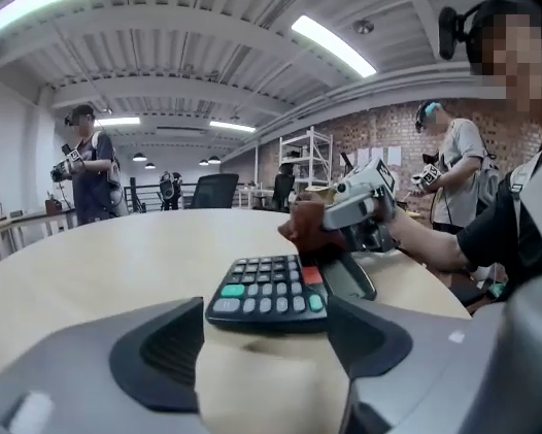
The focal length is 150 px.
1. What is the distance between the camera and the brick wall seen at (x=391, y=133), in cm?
About 207.4 centimeters
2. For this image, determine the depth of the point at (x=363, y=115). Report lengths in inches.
About 94.5 inches
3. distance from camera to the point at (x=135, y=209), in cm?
About 432.5 centimeters
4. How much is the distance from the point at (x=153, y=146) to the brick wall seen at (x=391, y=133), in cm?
About 693.8 centimeters
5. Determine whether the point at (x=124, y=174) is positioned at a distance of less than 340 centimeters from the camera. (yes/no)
No
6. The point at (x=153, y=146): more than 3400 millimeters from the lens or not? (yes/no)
Yes
